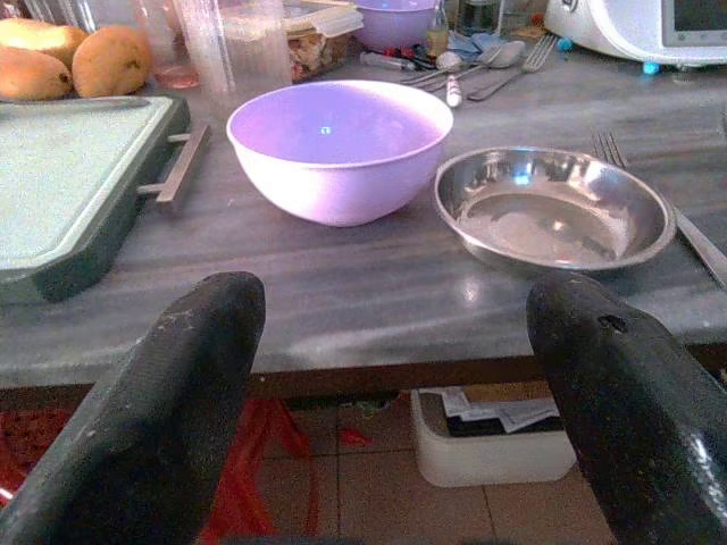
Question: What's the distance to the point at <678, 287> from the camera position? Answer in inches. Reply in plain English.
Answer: The distance between the lens and the point at <678, 287> is 10 inches.

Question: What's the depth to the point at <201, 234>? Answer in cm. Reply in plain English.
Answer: The point at <201, 234> is at a depth of 30 centimeters.

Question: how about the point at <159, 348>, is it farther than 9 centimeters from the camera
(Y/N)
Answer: N

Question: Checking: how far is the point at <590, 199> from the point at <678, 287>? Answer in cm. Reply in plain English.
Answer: The actual distance between the point at <590, 199> and the point at <678, 287> is close to 8 centimeters.

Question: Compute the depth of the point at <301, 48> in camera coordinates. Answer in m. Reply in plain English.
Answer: The camera sees the point at <301, 48> at a depth of 0.51 meters.

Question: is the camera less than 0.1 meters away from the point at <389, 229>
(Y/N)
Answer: N

